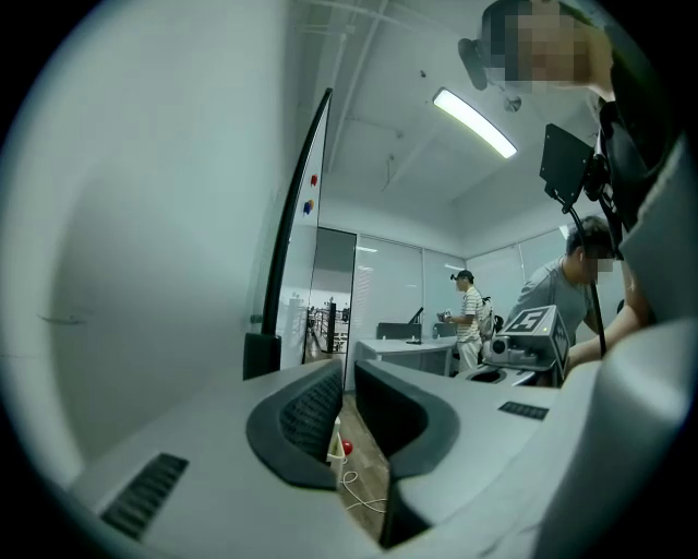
Which of pixel 279,289 and pixel 362,206 is at the front, depth-wise? Answer: pixel 279,289
Please report the distance between the lens and pixel 450,282. In m, please. Round it. Just the number. Answer: 2.6
Which one is closer to the lens, pixel 390,142 or pixel 469,204, in this image? Answer: pixel 390,142
From this vantage point, how far off is pixel 371,308? In m, please. Round it. Just the number. Answer: 2.2
Tell me how far into the scene pixel 348,353 sits, measured from the camera. In m, please. Round it. Just the number. Answer: 2.0
